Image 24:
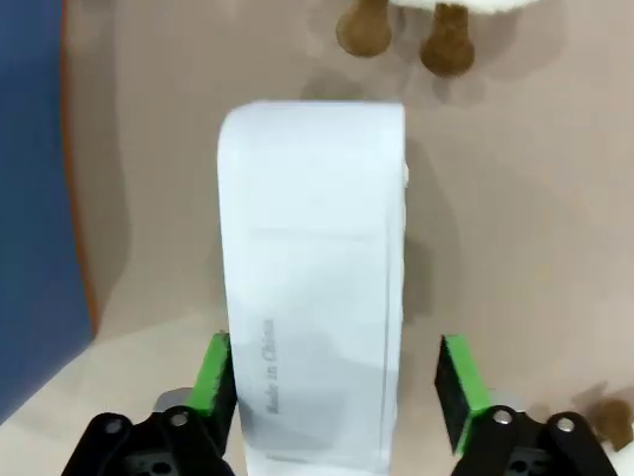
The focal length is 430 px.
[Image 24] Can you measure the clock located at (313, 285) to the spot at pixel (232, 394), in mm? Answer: 45 millimetres
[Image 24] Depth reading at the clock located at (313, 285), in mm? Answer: 105 millimetres
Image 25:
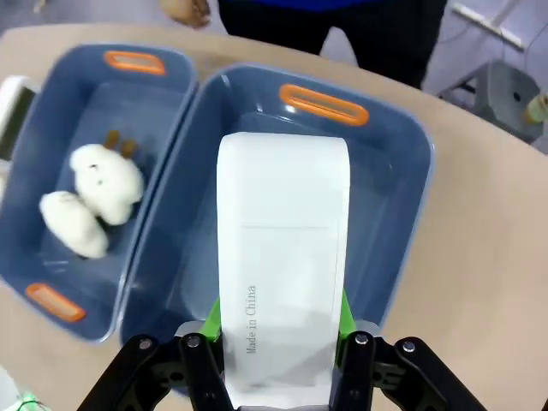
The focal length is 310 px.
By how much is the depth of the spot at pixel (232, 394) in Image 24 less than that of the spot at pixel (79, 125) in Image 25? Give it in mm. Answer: 217 millimetres
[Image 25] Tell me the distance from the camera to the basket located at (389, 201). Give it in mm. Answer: 294 millimetres
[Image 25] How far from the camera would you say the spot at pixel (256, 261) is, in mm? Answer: 104 millimetres
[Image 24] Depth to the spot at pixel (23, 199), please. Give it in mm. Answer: 159 millimetres
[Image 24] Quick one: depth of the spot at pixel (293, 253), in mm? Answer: 104 millimetres
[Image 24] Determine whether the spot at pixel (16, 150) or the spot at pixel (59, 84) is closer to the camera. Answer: The spot at pixel (16, 150)
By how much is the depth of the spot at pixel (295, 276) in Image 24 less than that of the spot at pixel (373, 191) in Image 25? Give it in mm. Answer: 197 millimetres
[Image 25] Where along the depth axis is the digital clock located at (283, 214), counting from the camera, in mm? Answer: 101 millimetres
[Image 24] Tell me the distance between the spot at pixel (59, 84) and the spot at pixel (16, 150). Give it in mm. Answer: 49 millimetres
